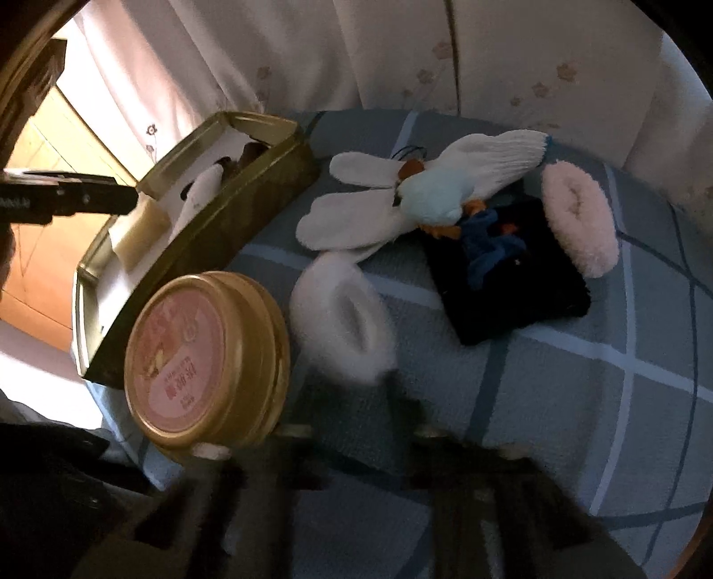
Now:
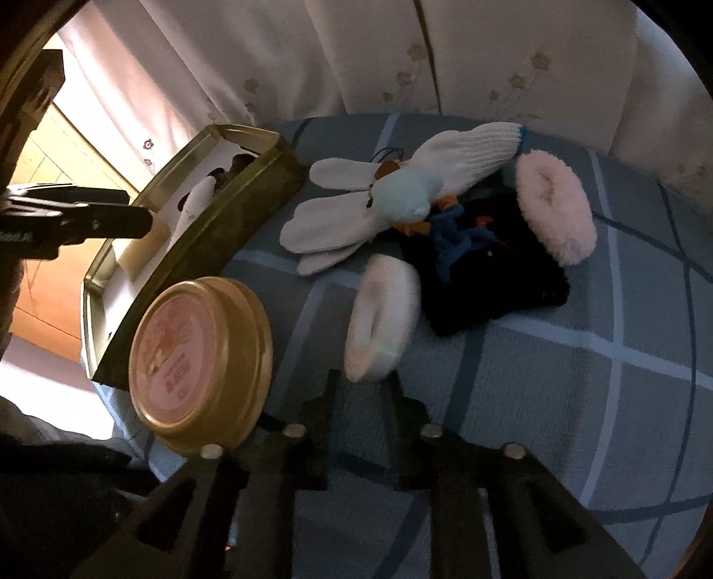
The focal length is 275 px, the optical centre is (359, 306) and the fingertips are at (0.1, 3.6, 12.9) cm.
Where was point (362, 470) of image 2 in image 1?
[375, 478]
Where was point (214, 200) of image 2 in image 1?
[223, 189]
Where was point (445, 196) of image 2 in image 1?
[471, 201]
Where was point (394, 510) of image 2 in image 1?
[412, 524]
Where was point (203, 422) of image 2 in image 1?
[211, 433]
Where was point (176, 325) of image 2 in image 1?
[179, 324]
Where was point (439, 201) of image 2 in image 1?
[466, 205]
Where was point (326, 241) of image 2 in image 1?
[347, 238]
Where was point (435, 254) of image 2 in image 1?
[465, 260]
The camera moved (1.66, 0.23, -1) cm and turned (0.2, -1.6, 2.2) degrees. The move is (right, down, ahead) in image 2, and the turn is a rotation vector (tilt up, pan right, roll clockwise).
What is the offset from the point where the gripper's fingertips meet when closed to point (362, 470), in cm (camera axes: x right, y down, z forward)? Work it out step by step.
Match in image 1: (375, 478)
Lens distortion: too large to triangulate
Estimated depth ≈ 13.1 cm
Right of the camera ≈ 0.1 cm
Down from the camera ≈ 8.9 cm
Offset = (right, down, depth) - fingertips = (0.1, 8.9, 13.1) - (0.1, 3.6, 12.9) = (0.0, 5.3, 0.2) cm
Between the fingers? no
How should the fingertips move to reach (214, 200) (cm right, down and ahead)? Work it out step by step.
Match in image 1: (223, 189)
Lens distortion: too large to triangulate
Estimated depth ≈ 17.3 cm
Right of the camera ≈ -10.8 cm
Down from the camera ≈ -7.9 cm
Offset = (right, down, depth) - fingertips = (-10.8, -7.9, 17.3) - (0.1, 3.6, 12.9) = (-10.9, -11.5, 4.4) cm
Between the fingers? no
